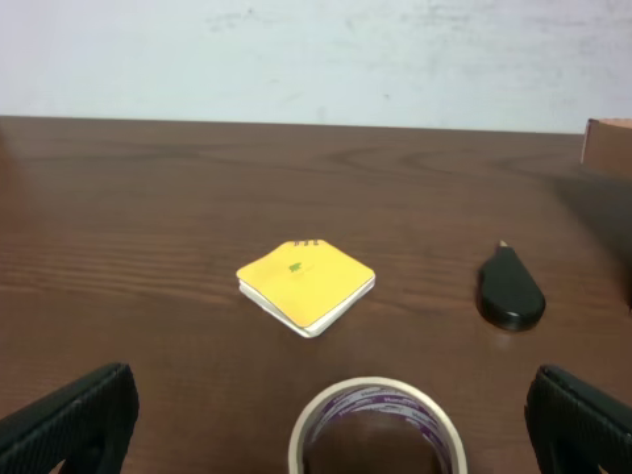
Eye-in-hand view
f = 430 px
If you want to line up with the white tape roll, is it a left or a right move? right
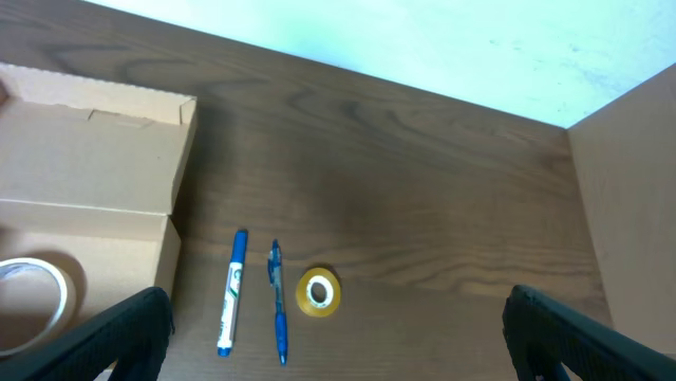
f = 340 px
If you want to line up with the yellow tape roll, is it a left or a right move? left
